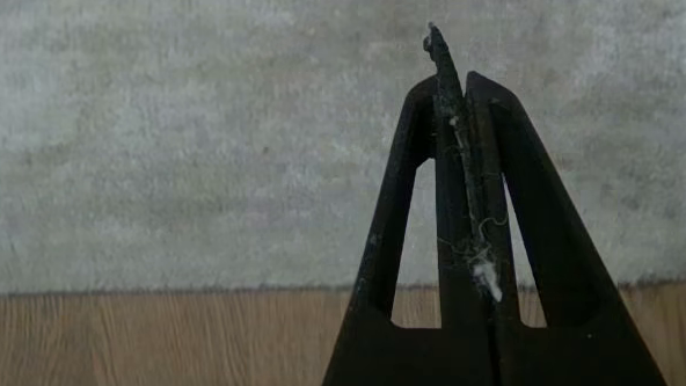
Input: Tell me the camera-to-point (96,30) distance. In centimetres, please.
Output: Roughly 59.3 centimeters
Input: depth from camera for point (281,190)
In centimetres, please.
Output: Roughly 60.0 centimeters
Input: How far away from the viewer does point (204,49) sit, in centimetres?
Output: Roughly 58.7 centimeters
